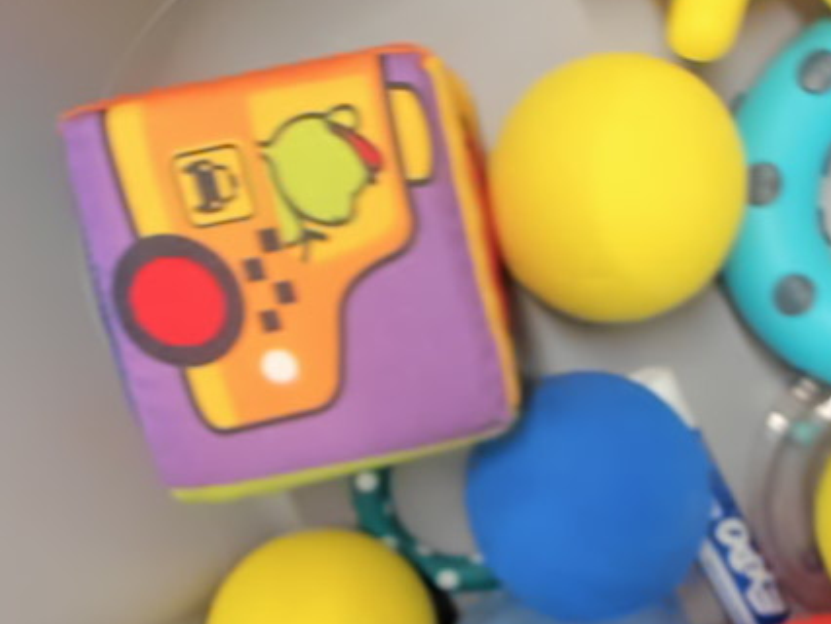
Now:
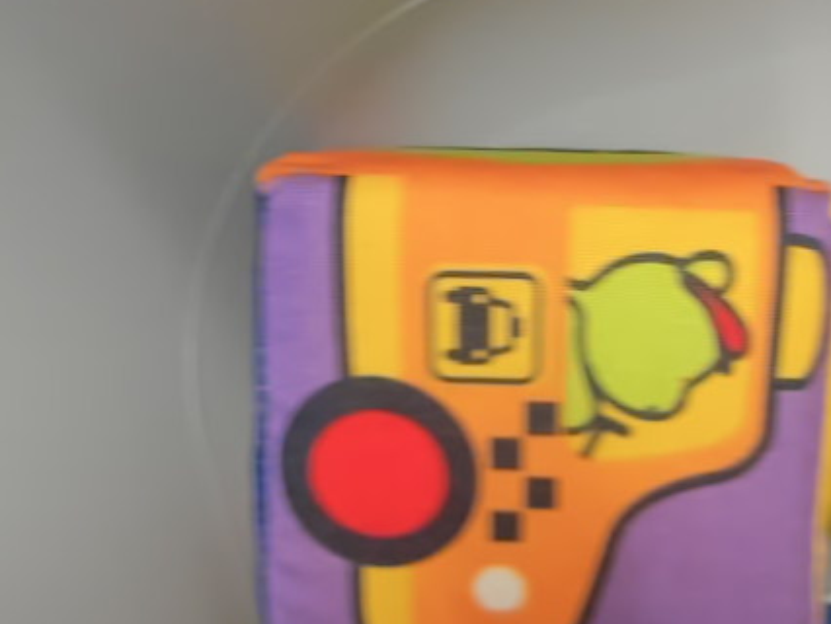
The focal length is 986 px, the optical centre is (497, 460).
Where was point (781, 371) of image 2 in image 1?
[409, 175]
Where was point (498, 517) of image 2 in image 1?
[263, 315]
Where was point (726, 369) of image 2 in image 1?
[374, 180]
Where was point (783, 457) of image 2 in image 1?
[432, 232]
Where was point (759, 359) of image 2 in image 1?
[393, 169]
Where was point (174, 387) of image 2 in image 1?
[81, 307]
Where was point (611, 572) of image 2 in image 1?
[346, 337]
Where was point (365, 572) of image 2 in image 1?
[189, 372]
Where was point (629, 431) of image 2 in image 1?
[327, 237]
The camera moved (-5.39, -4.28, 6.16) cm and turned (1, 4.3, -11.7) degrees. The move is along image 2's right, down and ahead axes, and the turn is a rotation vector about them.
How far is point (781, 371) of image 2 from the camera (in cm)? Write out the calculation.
In image 1: (409, 175)
Lens distortion: small
With the camera's turn undone = (409, 175) rotated by (-1, -4.3, 11.7) degrees = (393, 172)
Disparity in x = 393 - 781 = -388 px
Pixels from centre = 393 - 497 = -104 px
Depth = (focal length * move right - pixels from centre * move ahead) / disparity = (986 * (-5.39) - (-104) * 6.16) / (-388) = (-5314.54 - (-640.64)) / (-388) = -4673.9 / (-388) = 12.0 cm
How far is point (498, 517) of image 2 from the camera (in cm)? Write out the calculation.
In image 1: (263, 315)
Lens distortion: small
With the camera's turn undone = (263, 315) rotated by (-1, -4.3, 11.7) degrees = (218, 277)
Disparity in x = 218 - 498 = -280 px
Pixels from centre = 218 - 497 = -279 px
Depth = (focal length * move right - pixels from centre * move ahead) / disparity = (986 * (-5.39) - (-279) * 6.16) / (-280) = (-5314.54 - (-1718.64)) / (-280) = -3595.9 / (-280) = 12.8 cm
